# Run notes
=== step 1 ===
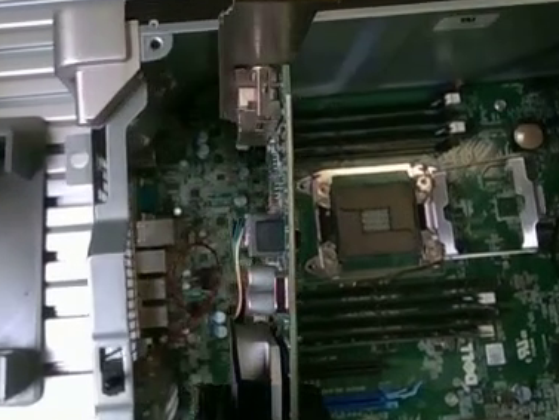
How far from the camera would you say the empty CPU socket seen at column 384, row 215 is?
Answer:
0.415 m
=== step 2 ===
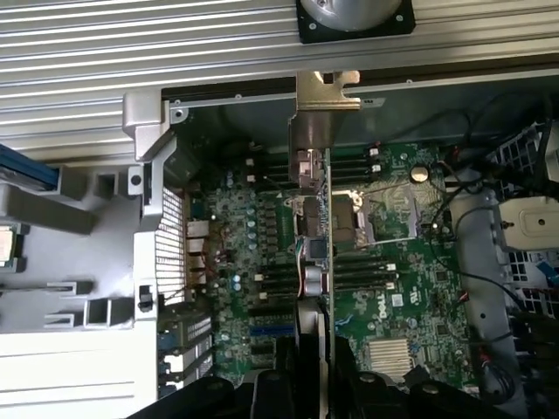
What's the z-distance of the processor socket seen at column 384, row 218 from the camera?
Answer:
0.406 m
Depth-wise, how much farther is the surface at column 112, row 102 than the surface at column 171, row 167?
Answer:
0.153 m
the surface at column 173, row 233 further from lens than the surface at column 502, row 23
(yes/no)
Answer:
no
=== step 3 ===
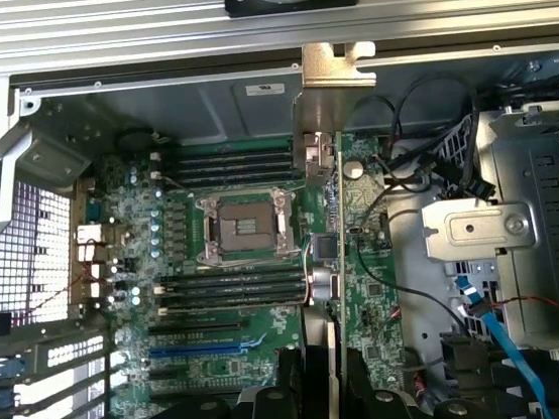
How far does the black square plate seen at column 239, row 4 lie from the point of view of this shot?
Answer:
0.468 m
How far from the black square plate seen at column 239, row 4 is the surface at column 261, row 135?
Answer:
0.179 m
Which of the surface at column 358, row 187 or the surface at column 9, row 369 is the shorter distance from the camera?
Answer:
the surface at column 9, row 369
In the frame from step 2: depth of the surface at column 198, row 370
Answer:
0.347 m
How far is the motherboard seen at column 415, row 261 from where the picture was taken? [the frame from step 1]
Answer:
0.413 m
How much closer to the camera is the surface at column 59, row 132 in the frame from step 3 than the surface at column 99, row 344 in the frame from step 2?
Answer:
0.088 m
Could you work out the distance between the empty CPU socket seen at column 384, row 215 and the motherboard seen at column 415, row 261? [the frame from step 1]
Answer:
0.037 m
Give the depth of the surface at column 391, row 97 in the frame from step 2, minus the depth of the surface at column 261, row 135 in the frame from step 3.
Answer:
-0.111 m
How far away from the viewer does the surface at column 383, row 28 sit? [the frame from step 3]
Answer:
0.458 m
